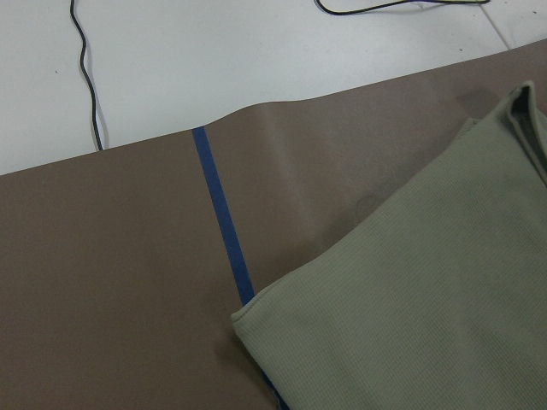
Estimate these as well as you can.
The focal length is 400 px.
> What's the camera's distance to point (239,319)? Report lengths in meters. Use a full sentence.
Measured from the camera, point (239,319) is 0.262 m away.
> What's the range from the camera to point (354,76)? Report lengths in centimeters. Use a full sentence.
The distance from the camera to point (354,76) is 47.6 cm.
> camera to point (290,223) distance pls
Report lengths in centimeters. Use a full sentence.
Point (290,223) lies at roughly 29.4 cm from the camera.
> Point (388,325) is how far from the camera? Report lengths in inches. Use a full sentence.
The range from the camera to point (388,325) is 10.5 in.
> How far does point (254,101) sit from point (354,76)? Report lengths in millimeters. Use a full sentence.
The direct distance between point (354,76) and point (254,101) works out to 125 mm.
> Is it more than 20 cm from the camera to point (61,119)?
Yes.
